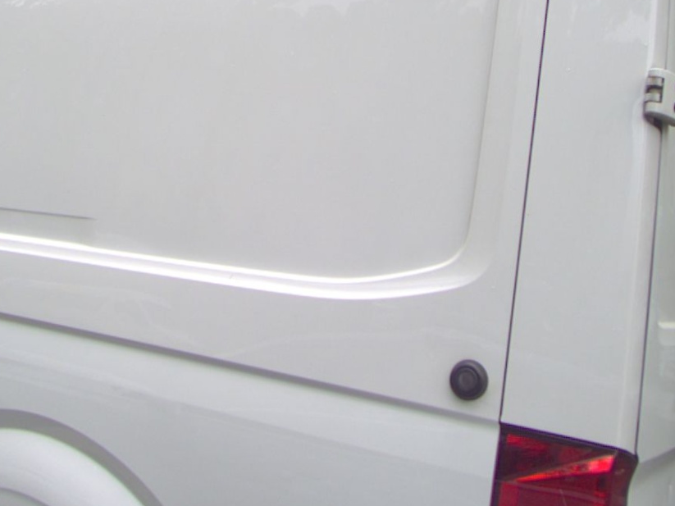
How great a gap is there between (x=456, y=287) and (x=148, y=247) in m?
0.57

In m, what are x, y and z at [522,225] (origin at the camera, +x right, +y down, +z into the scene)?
(0.27, -0.04, 1.21)

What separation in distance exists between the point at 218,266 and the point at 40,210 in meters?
0.46

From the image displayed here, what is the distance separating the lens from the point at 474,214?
1.21 metres

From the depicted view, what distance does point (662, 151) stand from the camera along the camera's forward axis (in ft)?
4.15

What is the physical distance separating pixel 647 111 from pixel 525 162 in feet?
0.67

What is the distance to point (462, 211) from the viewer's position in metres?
1.21

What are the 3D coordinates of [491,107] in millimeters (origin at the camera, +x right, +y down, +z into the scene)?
(273, -250, 1459)

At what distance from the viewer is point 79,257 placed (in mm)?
1813

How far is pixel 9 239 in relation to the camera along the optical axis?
191cm

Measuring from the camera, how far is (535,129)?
1.40 m

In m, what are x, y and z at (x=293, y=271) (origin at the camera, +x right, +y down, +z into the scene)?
(-0.09, 0.03, 1.58)

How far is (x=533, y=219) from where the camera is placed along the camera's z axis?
4.53 ft

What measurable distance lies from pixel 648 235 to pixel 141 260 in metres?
1.03

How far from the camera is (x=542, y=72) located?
1400 millimetres

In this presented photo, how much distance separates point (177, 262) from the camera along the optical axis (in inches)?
67.3

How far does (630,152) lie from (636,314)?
27cm
